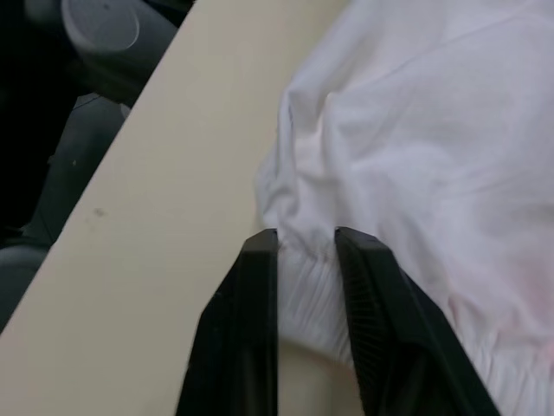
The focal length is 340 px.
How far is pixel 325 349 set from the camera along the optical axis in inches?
3.47

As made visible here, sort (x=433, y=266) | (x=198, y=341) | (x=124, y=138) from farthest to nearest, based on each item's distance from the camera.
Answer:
(x=124, y=138) > (x=433, y=266) > (x=198, y=341)

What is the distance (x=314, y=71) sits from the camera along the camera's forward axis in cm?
11.2

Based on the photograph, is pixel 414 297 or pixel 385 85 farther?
pixel 385 85

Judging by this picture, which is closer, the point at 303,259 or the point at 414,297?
the point at 414,297

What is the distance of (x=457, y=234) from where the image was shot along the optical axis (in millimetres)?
100

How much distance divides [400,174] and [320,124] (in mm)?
29

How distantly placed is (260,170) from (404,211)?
4.6 centimetres

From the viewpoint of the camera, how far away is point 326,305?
9.0 centimetres

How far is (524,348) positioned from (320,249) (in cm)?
5.8

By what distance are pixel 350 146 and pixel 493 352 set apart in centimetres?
6.8

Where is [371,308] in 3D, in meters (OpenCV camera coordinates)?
(0.019, 0.019, 0.066)

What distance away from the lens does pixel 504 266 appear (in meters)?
0.098

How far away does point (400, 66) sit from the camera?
115 mm

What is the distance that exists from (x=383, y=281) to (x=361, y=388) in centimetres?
2.5

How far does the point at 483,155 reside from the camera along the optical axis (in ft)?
0.353

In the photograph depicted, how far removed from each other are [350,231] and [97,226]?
0.094m

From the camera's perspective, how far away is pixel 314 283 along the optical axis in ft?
0.301

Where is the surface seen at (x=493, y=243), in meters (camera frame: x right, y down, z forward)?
(0.065, 0.010, 0.101)

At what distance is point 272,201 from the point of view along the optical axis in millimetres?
102

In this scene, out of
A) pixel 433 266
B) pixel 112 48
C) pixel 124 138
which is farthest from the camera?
pixel 112 48

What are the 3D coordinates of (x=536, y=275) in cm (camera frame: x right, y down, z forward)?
(7.5, 1.9, 9.7)

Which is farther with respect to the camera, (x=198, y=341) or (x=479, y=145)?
(x=479, y=145)
